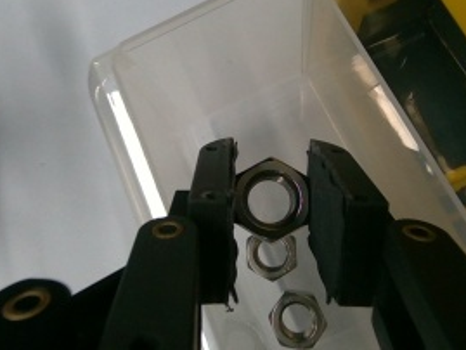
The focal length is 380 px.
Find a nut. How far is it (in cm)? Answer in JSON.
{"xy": [304, 300], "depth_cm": 14.2}
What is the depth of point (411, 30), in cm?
18.6
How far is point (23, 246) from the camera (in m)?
0.208
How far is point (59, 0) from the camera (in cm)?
24.8
